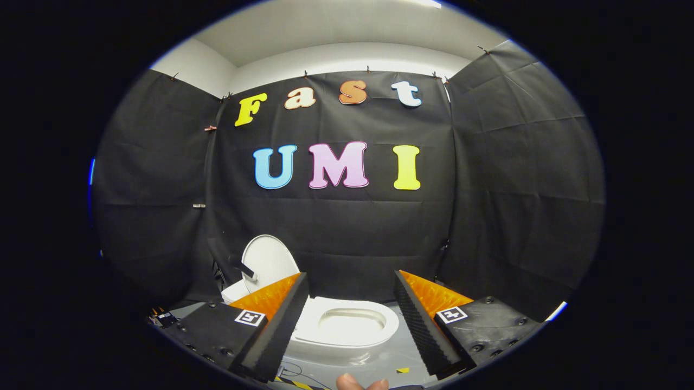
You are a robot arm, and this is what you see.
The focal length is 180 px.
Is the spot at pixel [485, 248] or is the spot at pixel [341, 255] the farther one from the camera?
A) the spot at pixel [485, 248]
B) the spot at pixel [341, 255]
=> B)
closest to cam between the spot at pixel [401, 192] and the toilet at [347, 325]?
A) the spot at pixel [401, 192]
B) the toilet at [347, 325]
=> B)
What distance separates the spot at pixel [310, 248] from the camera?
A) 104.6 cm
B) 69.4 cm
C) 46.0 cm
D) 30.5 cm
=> A)
